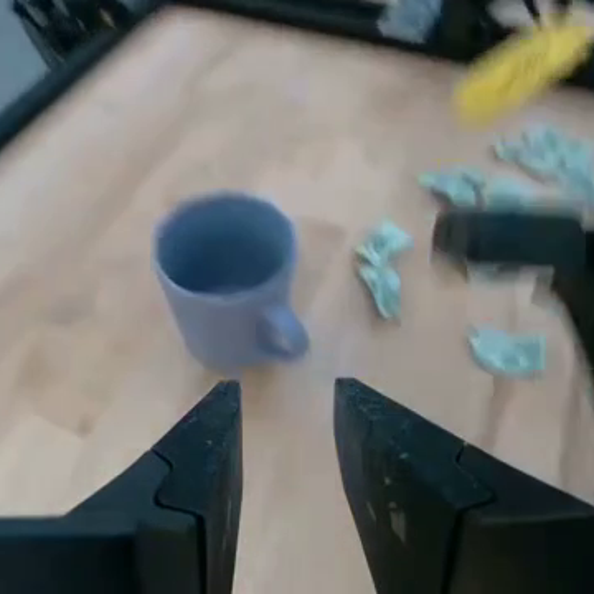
[request] how long the mug in real life
Use inches.
[reply] The estimated length of the mug is 4.7 inches.
[request] I'm about to grab the mug. How wide is it? Use inches.
[reply] The mug is roughly 3.0 inches across.
